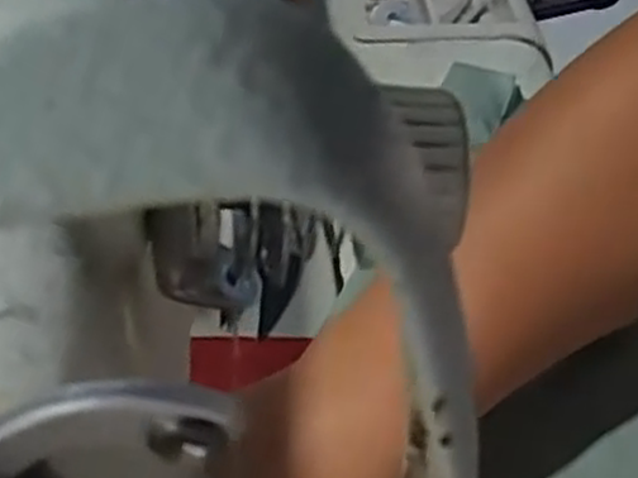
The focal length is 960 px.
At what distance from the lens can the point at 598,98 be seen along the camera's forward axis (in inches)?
11.27

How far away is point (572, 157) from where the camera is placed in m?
0.273

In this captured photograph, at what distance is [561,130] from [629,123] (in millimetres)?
19

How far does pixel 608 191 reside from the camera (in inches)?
10.37

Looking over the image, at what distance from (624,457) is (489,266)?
8.5cm

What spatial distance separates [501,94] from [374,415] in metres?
0.203

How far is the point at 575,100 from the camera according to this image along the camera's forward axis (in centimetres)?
29.1

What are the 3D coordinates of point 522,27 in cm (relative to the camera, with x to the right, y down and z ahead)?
(9.4, -9.8, 44.7)

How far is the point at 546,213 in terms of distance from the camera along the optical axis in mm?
259

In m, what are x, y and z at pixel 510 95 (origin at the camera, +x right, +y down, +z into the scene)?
(0.078, -0.058, 0.394)

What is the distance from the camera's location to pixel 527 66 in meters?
0.430

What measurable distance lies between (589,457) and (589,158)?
9.0cm

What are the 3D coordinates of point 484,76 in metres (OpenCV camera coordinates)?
(0.068, -0.067, 0.397)

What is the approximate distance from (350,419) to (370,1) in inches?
11.78

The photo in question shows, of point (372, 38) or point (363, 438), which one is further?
point (372, 38)

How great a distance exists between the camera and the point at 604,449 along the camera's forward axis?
291mm

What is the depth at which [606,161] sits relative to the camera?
268mm

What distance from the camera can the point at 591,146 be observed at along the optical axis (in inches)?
10.71
